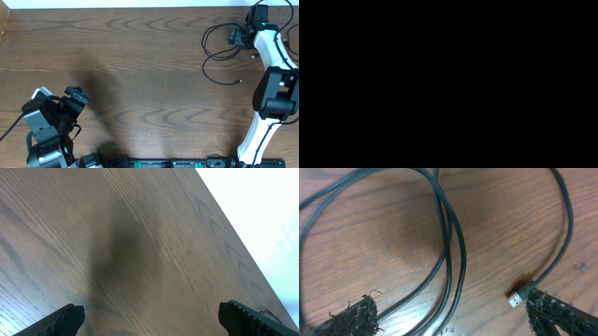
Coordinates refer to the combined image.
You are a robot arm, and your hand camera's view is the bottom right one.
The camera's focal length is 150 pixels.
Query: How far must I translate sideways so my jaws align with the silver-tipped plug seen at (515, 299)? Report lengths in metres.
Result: right 0.073 m
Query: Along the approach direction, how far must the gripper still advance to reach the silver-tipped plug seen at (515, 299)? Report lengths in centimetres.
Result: 5.3 cm
